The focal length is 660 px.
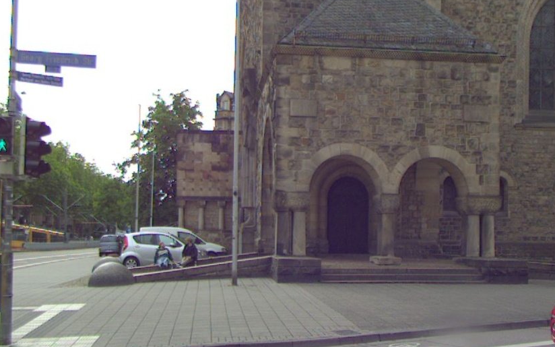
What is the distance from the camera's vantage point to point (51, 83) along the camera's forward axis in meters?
10.1

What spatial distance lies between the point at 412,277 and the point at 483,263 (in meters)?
2.11

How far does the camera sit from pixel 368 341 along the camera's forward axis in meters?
9.57

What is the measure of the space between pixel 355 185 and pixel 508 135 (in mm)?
7156

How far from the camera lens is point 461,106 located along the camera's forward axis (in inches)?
813

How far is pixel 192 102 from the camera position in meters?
61.1

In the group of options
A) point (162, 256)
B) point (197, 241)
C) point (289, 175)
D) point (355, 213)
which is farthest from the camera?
point (197, 241)

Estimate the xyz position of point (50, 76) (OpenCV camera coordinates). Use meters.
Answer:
(-3.40, -1.38, 10.14)

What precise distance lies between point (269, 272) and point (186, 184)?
55.9 feet

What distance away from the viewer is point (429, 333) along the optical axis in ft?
33.6

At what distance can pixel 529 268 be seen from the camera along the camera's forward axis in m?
20.6

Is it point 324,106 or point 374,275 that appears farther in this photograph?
point 324,106

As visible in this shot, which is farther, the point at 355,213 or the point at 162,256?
the point at 355,213

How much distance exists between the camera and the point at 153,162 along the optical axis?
1964 inches

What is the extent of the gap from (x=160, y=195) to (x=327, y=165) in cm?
2693

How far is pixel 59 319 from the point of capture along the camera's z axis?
11517 mm

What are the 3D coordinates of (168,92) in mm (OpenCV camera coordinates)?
(-8495, -5963, 52131)

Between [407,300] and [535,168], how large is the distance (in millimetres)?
17070

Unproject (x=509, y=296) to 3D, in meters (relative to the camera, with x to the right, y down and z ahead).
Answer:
(5.27, 2.68, 14.83)

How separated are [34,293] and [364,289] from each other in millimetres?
7817

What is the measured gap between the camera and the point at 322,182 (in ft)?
85.2

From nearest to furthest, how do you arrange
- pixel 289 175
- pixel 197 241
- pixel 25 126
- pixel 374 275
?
pixel 25 126 → pixel 374 275 → pixel 289 175 → pixel 197 241
